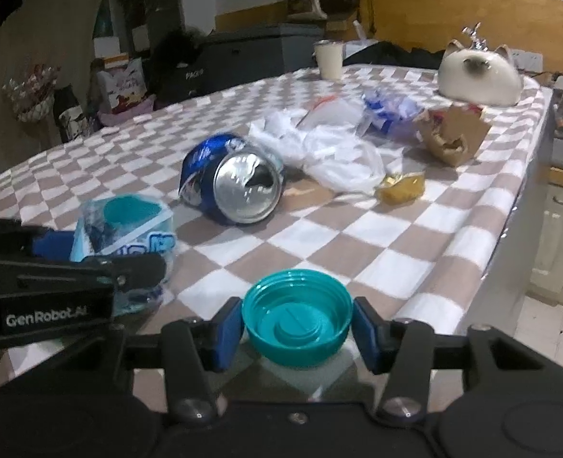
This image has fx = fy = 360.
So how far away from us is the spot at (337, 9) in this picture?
~1.64 m
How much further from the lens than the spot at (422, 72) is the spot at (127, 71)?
~1.37 m
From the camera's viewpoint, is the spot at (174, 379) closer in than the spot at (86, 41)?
Yes
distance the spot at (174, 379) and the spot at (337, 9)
~2.01 m
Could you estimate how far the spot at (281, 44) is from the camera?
~1.61 m
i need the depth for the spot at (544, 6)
~0.98 m
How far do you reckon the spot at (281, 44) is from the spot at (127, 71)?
~1.24 m
